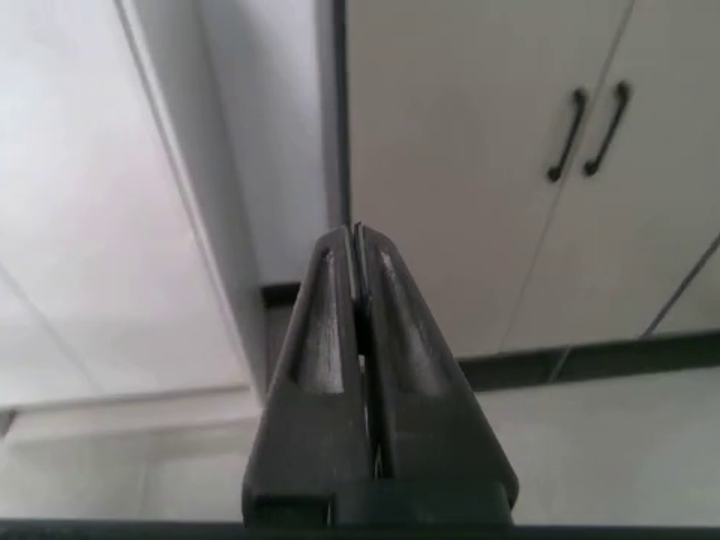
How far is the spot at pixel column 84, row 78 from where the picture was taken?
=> Estimated at 48 cm.
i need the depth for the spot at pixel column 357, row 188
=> The depth is 67 cm.
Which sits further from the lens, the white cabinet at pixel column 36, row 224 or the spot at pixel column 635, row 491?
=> That would be the spot at pixel column 635, row 491.
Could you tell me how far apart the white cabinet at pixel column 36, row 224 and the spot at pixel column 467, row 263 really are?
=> About 66 cm apart.
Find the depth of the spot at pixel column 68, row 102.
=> The camera is 50 cm from the spot at pixel column 68, row 102.
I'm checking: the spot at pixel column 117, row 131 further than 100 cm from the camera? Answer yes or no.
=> No.
